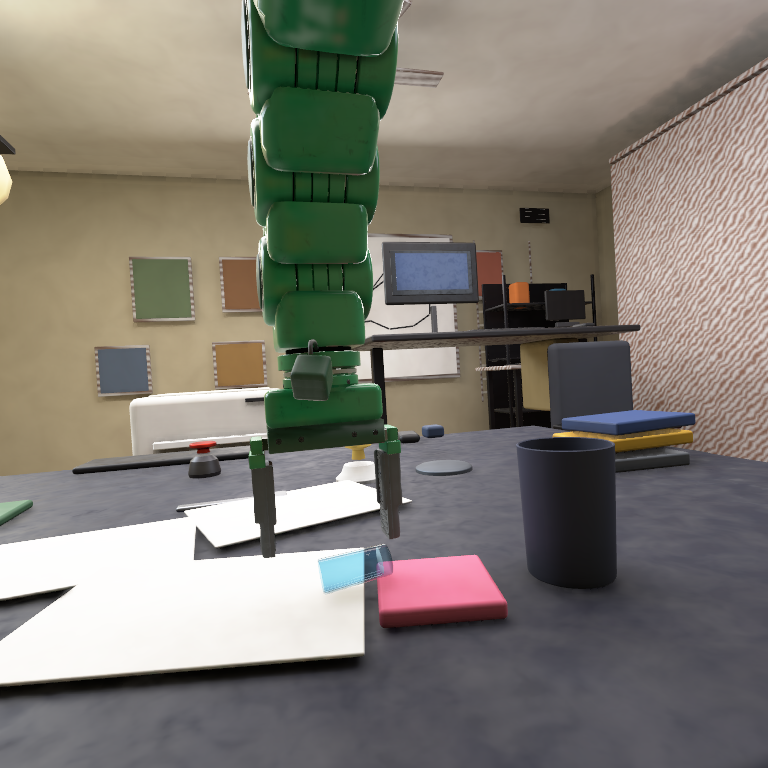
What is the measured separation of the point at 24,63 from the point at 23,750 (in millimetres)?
3429

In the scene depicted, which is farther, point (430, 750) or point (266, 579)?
point (266, 579)

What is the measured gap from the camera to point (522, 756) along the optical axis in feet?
0.79

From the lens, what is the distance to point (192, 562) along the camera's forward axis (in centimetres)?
50.8

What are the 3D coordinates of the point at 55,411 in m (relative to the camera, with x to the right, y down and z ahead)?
(-2.607, 0.218, 3.816)

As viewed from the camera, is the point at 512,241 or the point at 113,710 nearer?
the point at 113,710

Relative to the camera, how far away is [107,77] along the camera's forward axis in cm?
270.5

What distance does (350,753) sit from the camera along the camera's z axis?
0.25 meters

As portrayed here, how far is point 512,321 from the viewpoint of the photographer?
4.41 m

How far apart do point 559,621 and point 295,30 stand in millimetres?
430

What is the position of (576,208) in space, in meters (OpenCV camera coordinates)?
(1.998, -1.821, 4.990)

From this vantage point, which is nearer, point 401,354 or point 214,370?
point 214,370

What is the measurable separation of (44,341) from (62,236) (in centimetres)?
84.7

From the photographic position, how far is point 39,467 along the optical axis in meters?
3.79

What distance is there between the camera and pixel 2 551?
0.58 metres

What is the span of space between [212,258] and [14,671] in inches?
164.03

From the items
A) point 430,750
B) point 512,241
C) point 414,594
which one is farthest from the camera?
point 512,241

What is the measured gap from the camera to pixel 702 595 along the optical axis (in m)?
0.39

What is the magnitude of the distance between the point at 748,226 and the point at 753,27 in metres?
1.05

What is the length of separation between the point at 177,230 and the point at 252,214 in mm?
635

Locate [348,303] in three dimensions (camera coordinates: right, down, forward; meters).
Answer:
(-0.028, -0.064, 0.382)

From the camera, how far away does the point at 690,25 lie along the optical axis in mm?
2569

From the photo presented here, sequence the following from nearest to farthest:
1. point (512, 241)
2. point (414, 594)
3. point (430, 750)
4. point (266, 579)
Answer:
point (430, 750) → point (414, 594) → point (266, 579) → point (512, 241)
